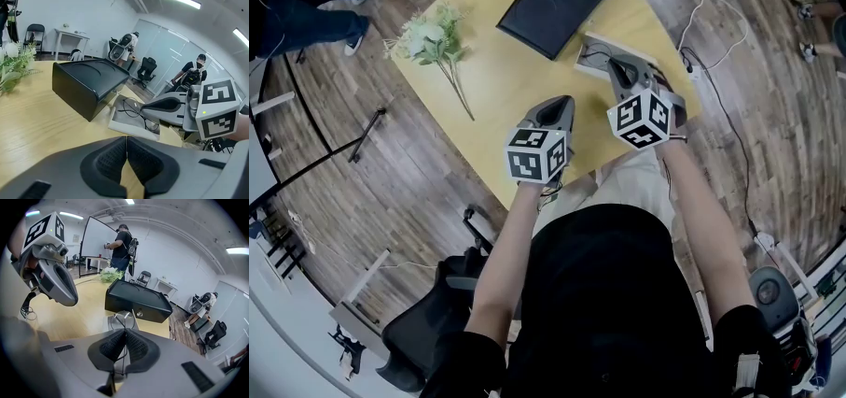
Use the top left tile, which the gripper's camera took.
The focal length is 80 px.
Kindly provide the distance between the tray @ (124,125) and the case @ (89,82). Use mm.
136
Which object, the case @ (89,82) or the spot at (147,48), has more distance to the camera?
spot at (147,48)
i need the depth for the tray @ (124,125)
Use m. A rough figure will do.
0.20
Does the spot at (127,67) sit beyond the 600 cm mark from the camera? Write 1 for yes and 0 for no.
0
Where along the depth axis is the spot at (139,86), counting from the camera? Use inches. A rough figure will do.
118
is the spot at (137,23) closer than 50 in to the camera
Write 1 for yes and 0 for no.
0
